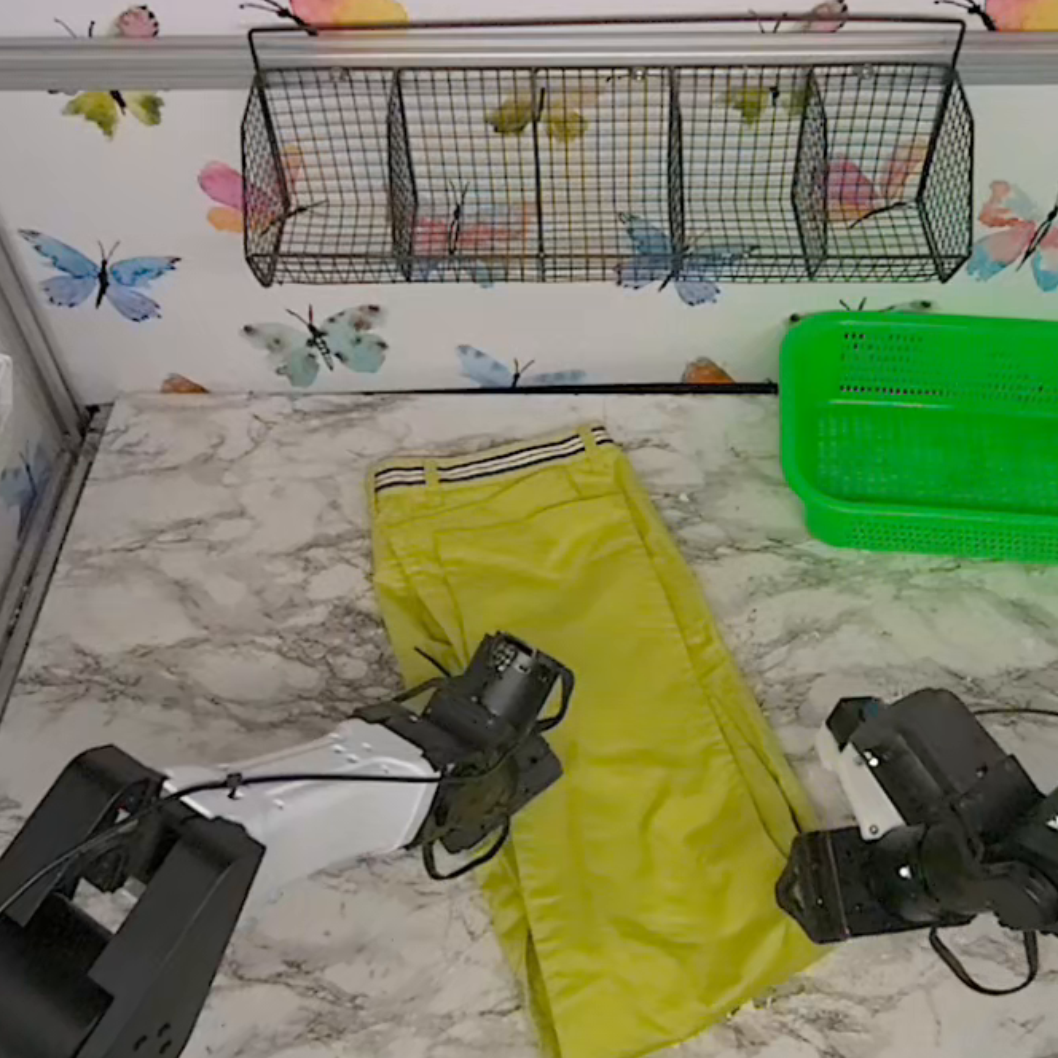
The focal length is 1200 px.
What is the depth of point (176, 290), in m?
1.158
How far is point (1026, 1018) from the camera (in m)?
0.859
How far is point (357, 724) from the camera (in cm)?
67.7
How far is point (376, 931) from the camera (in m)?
0.901
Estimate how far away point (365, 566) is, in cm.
110.7
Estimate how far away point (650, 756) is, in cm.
98.1
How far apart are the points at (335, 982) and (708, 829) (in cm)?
30.0
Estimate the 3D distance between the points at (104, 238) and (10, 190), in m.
0.086
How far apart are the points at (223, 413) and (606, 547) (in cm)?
44.1
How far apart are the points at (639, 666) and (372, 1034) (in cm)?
35.9
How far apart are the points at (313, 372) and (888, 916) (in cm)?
80.2
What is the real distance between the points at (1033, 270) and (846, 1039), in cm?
73.2
